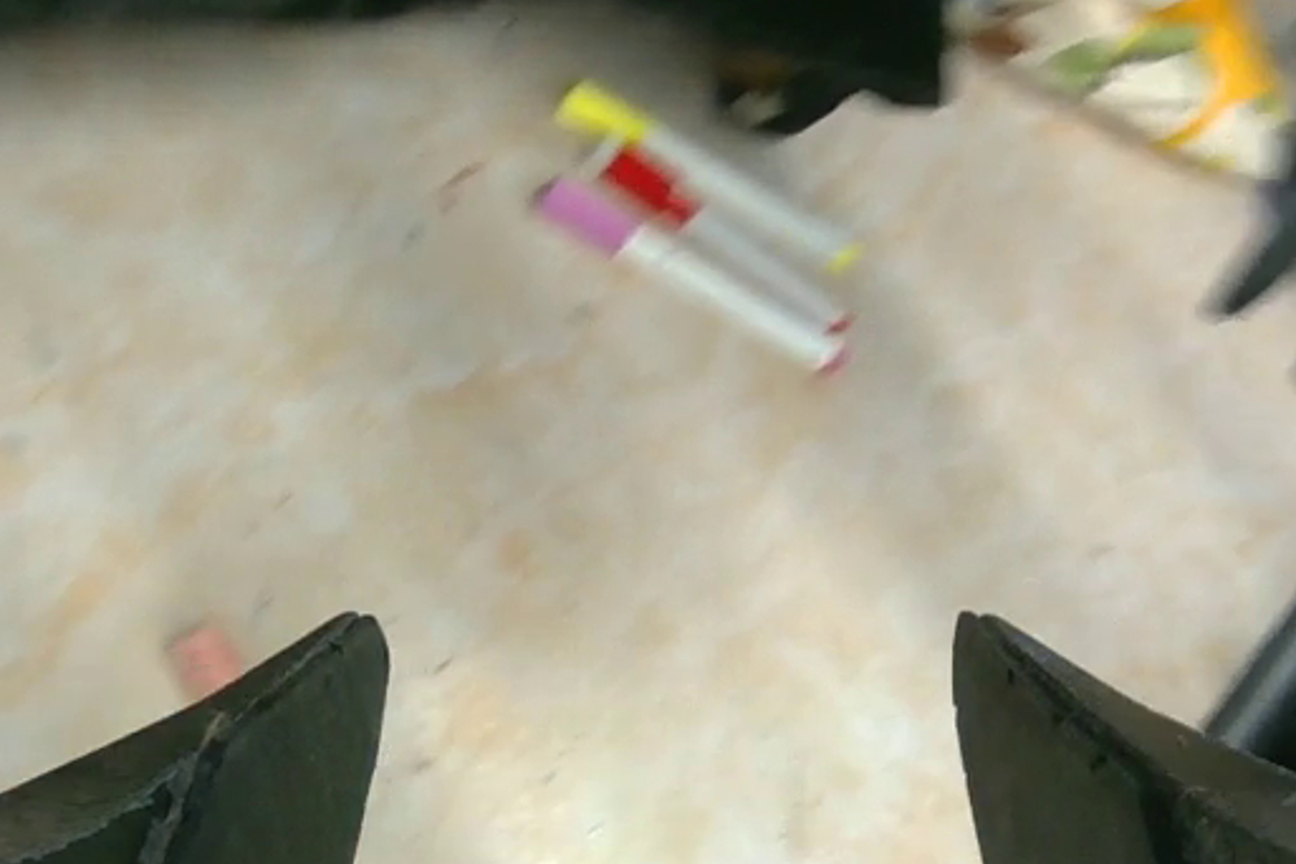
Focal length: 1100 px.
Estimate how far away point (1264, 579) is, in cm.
50.7
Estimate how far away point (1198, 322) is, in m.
0.54
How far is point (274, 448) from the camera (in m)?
0.29
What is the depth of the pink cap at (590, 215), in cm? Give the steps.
True size ≈ 3.0 cm
Opposite edges: (544, 187), (627, 237)
Size in pixels = √((627 - 544)² + (237 - 187)²) = 97 px
Distance from the camera = focal length · true size / size in pixels = 1100 · 3.0 / 97 = 34.0 cm
